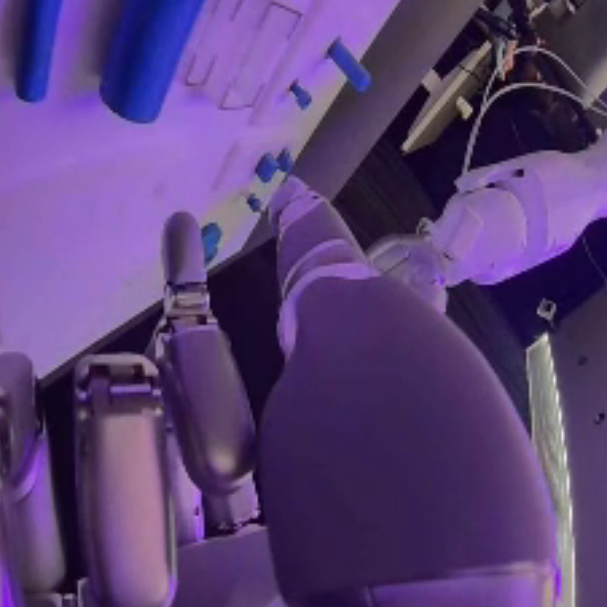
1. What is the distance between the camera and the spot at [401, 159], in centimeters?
Depth: 249.9 cm.
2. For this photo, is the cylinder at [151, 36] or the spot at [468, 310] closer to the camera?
The cylinder at [151, 36] is in front.
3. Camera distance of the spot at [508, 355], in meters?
About 2.827 m.
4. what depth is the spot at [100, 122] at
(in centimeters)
Maybe 16.6 cm.
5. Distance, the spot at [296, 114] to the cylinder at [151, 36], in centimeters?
~24.7 cm
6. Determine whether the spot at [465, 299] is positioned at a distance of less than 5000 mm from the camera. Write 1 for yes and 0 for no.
1
